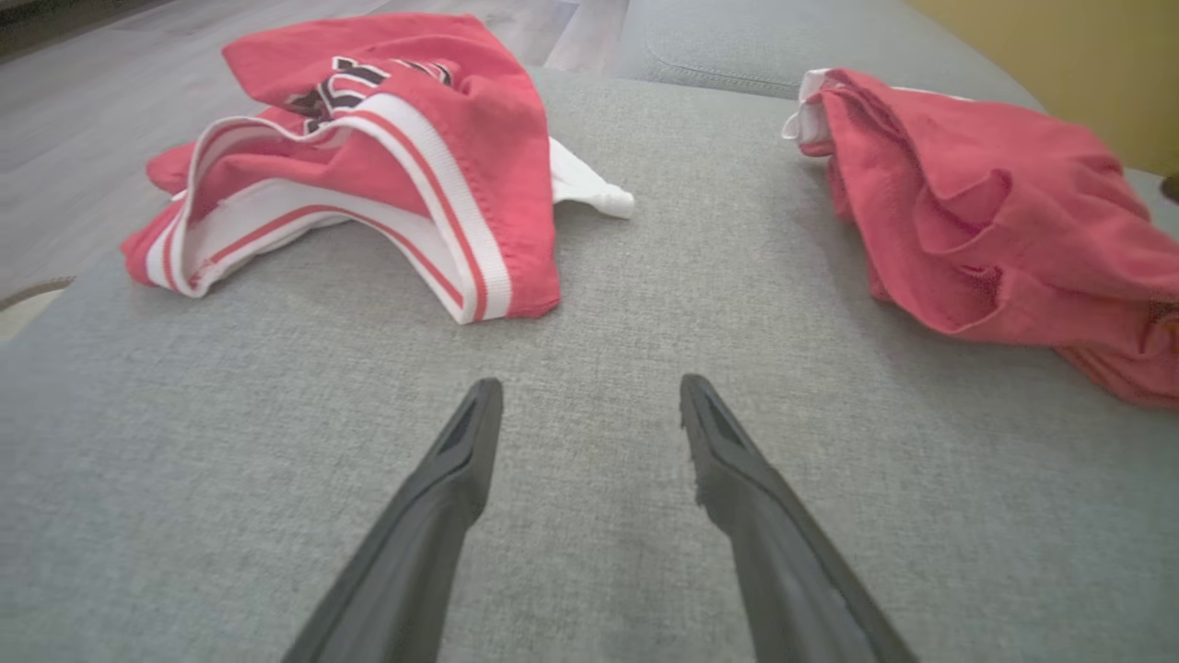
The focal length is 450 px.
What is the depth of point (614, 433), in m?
0.142
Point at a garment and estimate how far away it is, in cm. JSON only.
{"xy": [399, 141], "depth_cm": 14.2}
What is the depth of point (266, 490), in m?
0.127
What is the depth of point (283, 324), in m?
0.162
